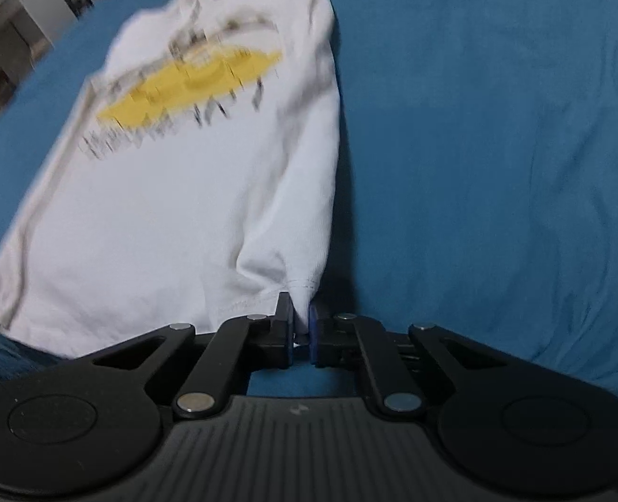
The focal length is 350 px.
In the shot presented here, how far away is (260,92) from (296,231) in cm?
19.4

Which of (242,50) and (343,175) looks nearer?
(343,175)

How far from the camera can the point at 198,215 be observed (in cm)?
24.9

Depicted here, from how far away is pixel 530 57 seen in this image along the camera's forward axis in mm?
234

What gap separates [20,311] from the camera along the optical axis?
0.259 meters

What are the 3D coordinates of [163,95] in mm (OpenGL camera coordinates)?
(-170, 180, -358)

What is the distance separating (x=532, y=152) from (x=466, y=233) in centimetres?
8.3

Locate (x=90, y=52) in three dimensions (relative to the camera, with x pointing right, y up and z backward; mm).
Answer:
(-477, 424, -567)

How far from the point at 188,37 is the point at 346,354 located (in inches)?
20.03

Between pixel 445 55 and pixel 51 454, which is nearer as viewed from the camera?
pixel 51 454

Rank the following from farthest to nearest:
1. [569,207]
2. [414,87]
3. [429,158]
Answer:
[414,87] → [429,158] → [569,207]

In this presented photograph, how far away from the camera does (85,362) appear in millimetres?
65

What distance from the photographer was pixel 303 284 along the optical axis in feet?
0.476

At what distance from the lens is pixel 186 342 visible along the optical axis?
8.6 centimetres

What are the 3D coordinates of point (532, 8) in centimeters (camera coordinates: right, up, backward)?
(25.4, 26.2, -26.1)

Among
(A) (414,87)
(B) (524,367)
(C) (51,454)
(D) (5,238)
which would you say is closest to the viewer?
(C) (51,454)

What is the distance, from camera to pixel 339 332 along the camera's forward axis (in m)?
0.103

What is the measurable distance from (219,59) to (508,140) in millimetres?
323

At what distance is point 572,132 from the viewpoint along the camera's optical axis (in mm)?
193

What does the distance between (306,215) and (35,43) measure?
1443 millimetres

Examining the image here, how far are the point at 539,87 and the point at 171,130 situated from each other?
13.36 inches

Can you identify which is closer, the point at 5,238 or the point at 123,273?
the point at 123,273

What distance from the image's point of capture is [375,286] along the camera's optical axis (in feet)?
0.629
